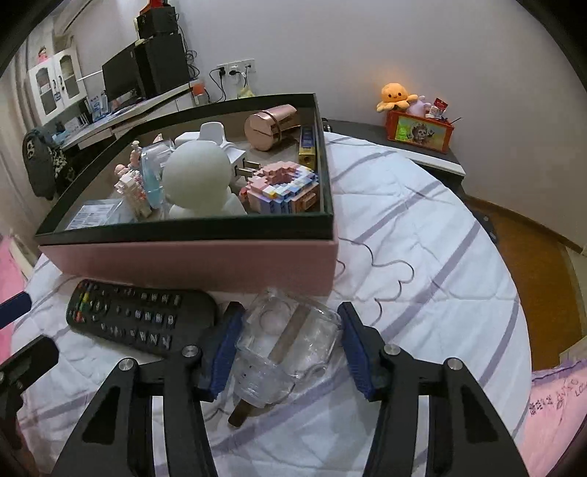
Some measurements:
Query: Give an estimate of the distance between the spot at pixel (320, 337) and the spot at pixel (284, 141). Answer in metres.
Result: 0.226 m.
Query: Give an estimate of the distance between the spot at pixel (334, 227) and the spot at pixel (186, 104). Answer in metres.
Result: 1.371 m.
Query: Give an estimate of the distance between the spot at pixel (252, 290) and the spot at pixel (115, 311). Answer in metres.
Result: 0.097 m.
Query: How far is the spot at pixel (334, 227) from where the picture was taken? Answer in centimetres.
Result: 9.5 cm.
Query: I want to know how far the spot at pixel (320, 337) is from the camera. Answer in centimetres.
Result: 10.1 cm.
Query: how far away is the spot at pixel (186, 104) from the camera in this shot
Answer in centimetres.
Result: 99.7 cm.
